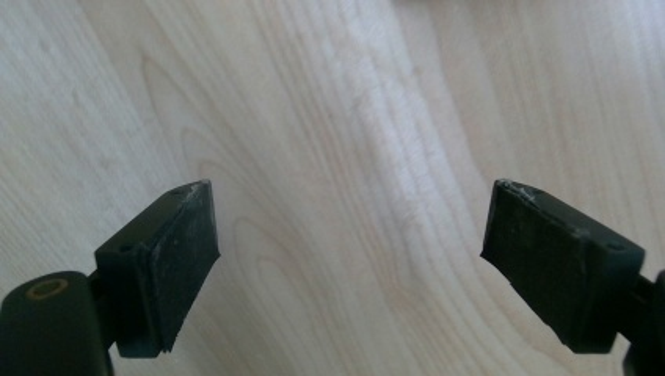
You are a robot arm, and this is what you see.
1. Camera distance of point (472, 19)?
(1) 9.2 cm (2) 14.7 cm (3) 23.3 cm
(2) 14.7 cm
2. Say whether point (450, 213) is located less than 8 cm from the camera that shot this.
(1) No (2) Yes
(1) No
3. Can you tell how far point (623, 202) is from the camera?
(1) 8.5 cm (2) 4.1 cm (3) 17.6 cm
(3) 17.6 cm
4. How much distance lies between point (457, 57) and point (408, 168), point to point?
(1) 5.3 cm (2) 10.4 cm (3) 20.4 cm
(1) 5.3 cm
5. I need to know: is point (220, 282) over 30 cm from the camera?
(1) No (2) Yes
(1) No
6. I want to know how far point (408, 168) is from the camera.
(1) 9.5 cm (2) 16.0 cm
(2) 16.0 cm
7. Could you estimate how far point (457, 57) is from the camera?
(1) 15.0 cm (2) 7.1 cm
(1) 15.0 cm
8. How far away from the viewer does point (71, 221) sit?
(1) 8.3 cm (2) 14.8 cm
(2) 14.8 cm
